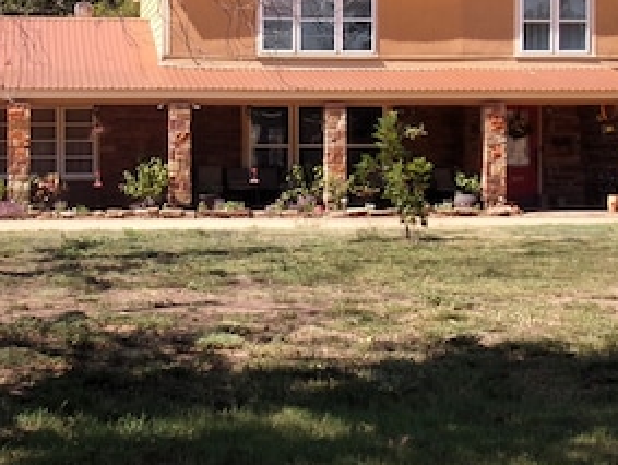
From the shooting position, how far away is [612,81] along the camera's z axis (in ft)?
85.1

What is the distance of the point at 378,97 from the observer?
2466 centimetres

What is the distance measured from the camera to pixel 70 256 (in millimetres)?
15490

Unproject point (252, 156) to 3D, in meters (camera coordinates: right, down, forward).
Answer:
(-1.21, -1.63, 27.21)

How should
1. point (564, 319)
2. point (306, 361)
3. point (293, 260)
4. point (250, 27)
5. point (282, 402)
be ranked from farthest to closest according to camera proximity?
point (250, 27) → point (293, 260) → point (564, 319) → point (306, 361) → point (282, 402)

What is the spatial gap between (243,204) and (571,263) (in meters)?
11.4

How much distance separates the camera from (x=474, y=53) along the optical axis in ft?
87.9

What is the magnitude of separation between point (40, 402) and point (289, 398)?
1372 mm

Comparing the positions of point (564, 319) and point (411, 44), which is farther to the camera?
point (411, 44)

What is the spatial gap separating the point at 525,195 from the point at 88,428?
22.6 meters

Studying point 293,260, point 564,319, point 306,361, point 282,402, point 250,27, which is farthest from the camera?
point 250,27

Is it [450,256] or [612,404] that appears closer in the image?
[612,404]

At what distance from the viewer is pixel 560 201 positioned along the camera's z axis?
27.8m

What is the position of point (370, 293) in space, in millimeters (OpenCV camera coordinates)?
(563, 559, 11967)

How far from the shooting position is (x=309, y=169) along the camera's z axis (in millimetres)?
26511

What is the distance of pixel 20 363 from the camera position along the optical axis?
8168mm

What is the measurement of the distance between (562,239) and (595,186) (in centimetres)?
980

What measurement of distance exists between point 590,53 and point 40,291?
707 inches

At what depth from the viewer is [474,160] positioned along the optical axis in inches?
1084

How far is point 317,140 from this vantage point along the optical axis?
90.0 ft

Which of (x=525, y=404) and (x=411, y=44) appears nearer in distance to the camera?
(x=525, y=404)

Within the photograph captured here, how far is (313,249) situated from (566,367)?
322 inches

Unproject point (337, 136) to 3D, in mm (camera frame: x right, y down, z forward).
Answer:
(550, -1869, 24873)
